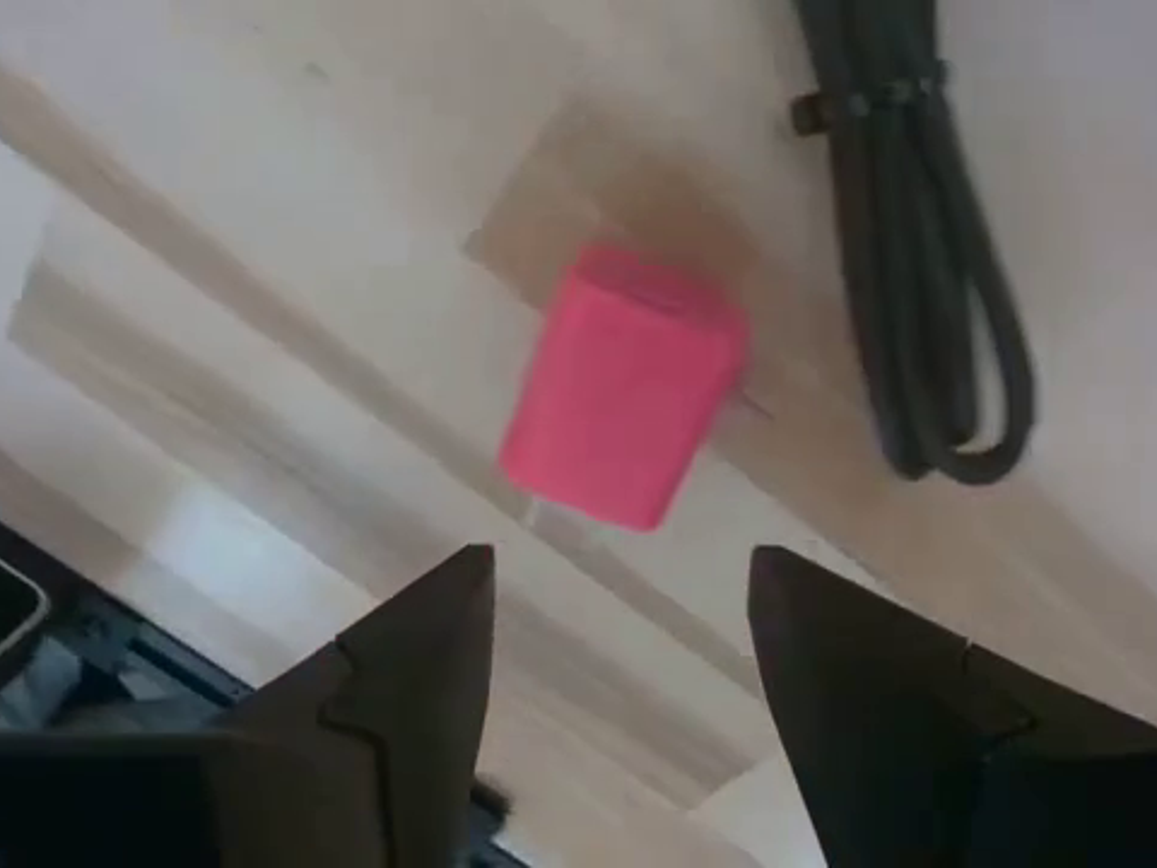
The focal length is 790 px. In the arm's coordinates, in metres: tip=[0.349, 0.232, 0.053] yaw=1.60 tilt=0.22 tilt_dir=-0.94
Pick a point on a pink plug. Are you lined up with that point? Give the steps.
Pink plug: at (623, 384)
Spot straight below the gripper: (645, 469)
Gap right in the image ≈ -0.005 m
Gap up in the image ≈ 0.015 m
Image right, in the arm's axes = (cos(yaw), sin(yaw)) = (cos(1.60), sin(1.60)) = (-0.029, 1.000)
Image up, in the arm's axes = (-sin(yaw), cos(yaw)) = (-1.000, -0.029)
Move = gap right · image right + gap up · image up = -0.005 · (-0.029, 1.000) + 0.015 · (-1.000, -0.029) = (-0.015, -0.005) m
Target = tip + move = (0.349, 0.232) + (-0.015, -0.005) = (0.334, 0.227) m
Distance to move = √((-0.015)² + (-0.005)²) = 0.016 m
Lined up (within 0.02 m)? 0.016 < 0.02, so yes
